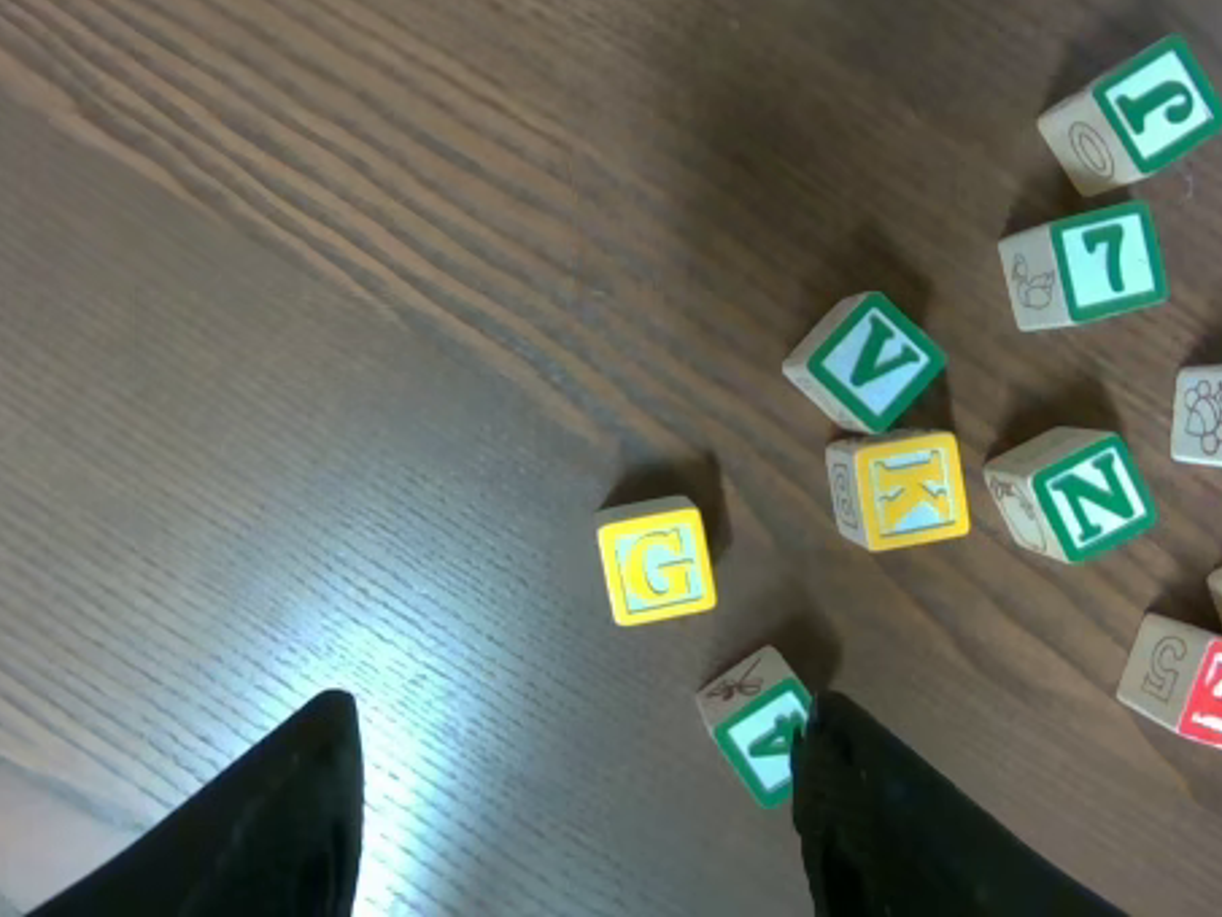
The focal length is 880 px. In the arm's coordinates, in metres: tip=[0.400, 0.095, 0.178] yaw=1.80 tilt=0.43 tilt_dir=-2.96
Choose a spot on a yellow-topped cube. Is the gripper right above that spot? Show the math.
Yellow-topped cube: pixel (654, 543)
Going straight down, the gripper lands at: (557, 524)
Offset right in the image: about 0.027 m
Offset up in the image: about -0.001 m
Image right, in the arm's axes = (cos(yaw), sin(yaw)) = (cos(1.80), sin(1.80)) = (-0.227, 0.974)
Image up, in the arm's axes = (-sin(yaw), cos(yaw)) = (-0.974, -0.227)
Move = offset right * image right + offset up * image up = 0.027 * (-0.227, 0.974) + (-0.001) * (-0.974, -0.227) = (-0.005, 0.027) m
Target = tip + move = (0.400, 0.095) + (-0.005, 0.027) = (0.395, 0.122) m
Length of the move = sqrt((-0.005)^2 + 0.027^2) = 0.027 m
Lined up (within 0.02 m)? 0.027 >= 0.02, so no
